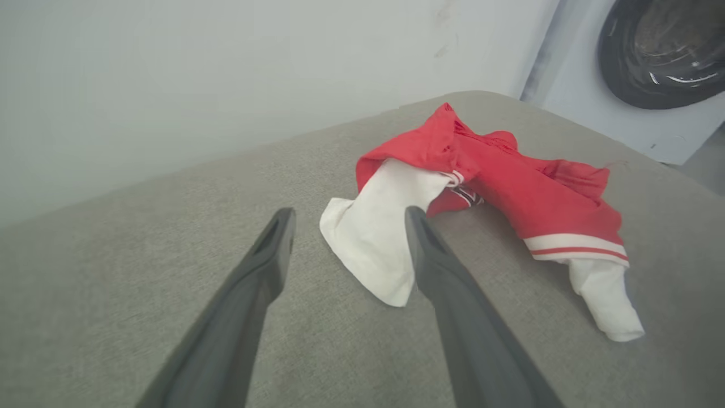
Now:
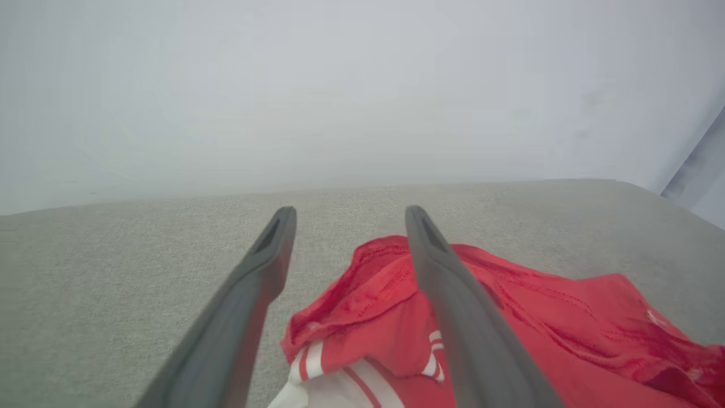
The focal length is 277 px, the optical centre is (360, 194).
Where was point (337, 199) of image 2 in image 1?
[171, 182]
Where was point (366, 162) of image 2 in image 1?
[224, 127]
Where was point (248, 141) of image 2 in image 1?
[58, 139]
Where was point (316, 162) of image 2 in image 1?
[161, 143]
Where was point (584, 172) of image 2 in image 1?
[452, 88]
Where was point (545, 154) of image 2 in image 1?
[411, 79]
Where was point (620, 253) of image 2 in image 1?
hidden
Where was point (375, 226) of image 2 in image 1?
[211, 203]
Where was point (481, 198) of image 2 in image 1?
[336, 140]
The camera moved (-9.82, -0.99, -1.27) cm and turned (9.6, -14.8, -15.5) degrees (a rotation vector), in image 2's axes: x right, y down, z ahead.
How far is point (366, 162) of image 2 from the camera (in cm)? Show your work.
In image 1: (224, 127)
Lens distortion: small
Without the rotation = (224, 127) rotated by (-9.6, 14.8, 15.5) degrees = (320, 157)
Parallax in x = 320 − 366 = -46 px
Pixels from centre = 320 − 360 = -40 px
Depth = (focal length × move right − pixels from centre × move ahead) ÷ parallax = (277 × (-9.82) − (-40) × (-1.27)) ÷ (-46) = (-2720.14 − 50.8) ÷ (-46) = -2770.94 ÷ (-46) = 60.2 cm
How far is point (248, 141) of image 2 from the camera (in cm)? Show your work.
In image 1: (58, 139)
Lens distortion: too large to triangulate
Depth ≈ 51.8 cm
